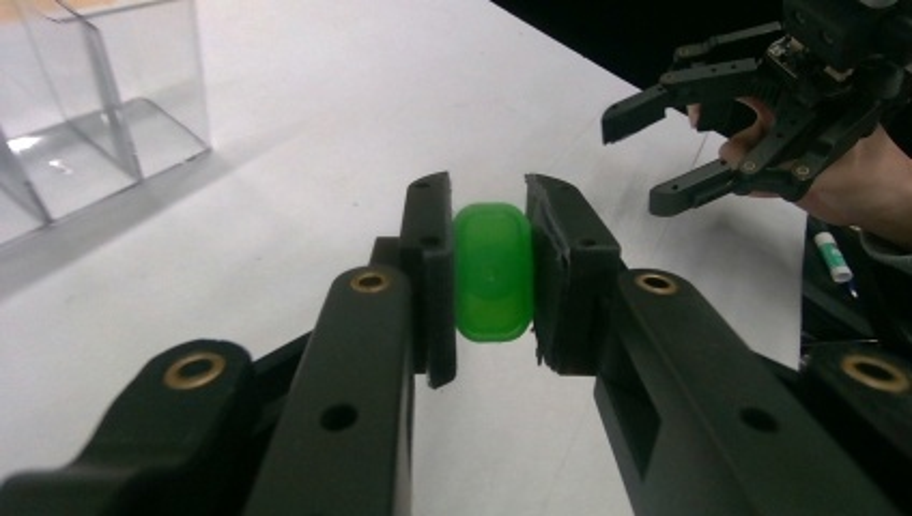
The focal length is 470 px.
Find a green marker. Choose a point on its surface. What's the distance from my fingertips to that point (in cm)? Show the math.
Where the fingertips would meet: at (476, 238), depth ~ 10.8 cm
Green marker: at (491, 231), depth ~ 10.2 cm
Forward = object depth - fingertip depth = 10.2 - 10.8 = -0.6 cm
Right of the fingertips ~ 0.3 cm
Down from the fingertips ~ -0.1 cm
Total distance = sqrt(forward**2 + right**2 + down**2) = sqrt((-0.6)**2 + 0.3**2 + (-0.1)**2) = 0.7 cm
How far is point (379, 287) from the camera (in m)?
0.077
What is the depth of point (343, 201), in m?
0.262
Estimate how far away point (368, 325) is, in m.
0.068
